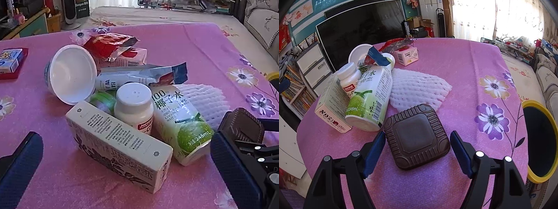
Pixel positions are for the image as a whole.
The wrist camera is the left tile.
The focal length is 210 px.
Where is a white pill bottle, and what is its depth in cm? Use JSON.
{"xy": [134, 106], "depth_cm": 22.0}
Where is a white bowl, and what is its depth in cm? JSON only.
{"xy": [71, 74], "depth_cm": 35.9}
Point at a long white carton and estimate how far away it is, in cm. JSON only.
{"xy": [117, 142], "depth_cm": 19.2}
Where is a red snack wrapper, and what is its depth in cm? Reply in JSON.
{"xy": [110, 43], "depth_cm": 36.8}
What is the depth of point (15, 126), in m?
0.291
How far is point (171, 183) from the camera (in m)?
0.222
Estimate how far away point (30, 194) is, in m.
0.204
